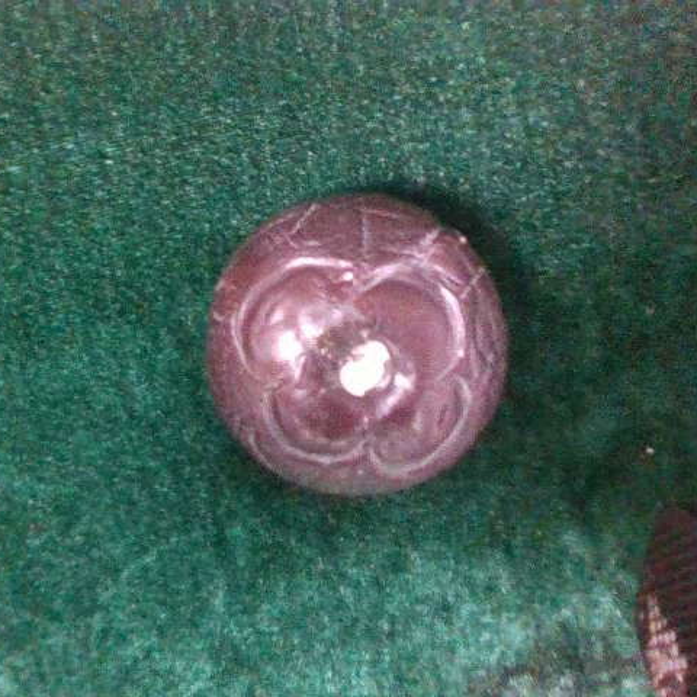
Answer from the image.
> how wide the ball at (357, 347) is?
5.6 cm.
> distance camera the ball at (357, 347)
15.2 cm.
